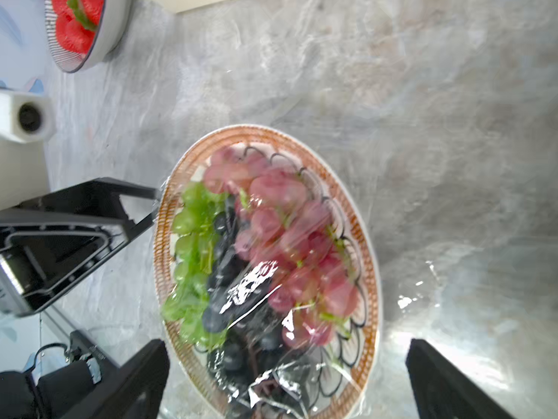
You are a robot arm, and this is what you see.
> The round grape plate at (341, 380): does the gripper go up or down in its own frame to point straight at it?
down
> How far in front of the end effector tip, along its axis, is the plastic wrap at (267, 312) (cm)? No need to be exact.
approx. 5 centimetres
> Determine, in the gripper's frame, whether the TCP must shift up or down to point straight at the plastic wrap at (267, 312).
down
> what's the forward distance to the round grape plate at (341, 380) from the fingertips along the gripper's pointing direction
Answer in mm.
approx. 30 millimetres
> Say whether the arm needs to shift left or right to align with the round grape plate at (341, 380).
right
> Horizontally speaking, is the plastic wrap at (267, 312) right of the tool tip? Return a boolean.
false
